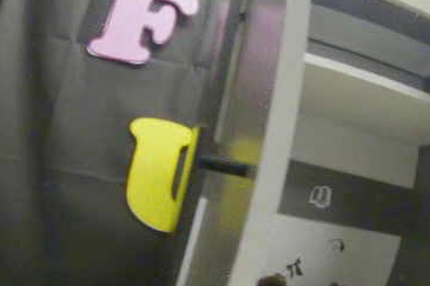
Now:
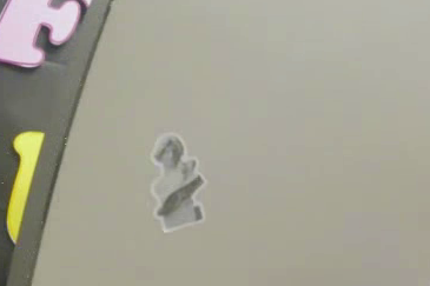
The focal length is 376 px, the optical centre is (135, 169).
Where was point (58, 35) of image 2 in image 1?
[159, 36]
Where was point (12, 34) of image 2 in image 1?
[120, 36]
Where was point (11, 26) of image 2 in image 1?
[118, 28]
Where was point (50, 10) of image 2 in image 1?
[149, 13]
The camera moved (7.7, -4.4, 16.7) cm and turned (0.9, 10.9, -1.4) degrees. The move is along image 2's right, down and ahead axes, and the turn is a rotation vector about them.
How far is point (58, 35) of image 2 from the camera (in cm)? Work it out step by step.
Same point in image 1: (159, 36)
Lens distortion: too large to triangulate
Estimated depth ≈ 87.8 cm
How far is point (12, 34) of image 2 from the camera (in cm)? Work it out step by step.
Same point in image 1: (120, 36)
Lens distortion: too large to triangulate
Estimated depth ≈ 84.4 cm
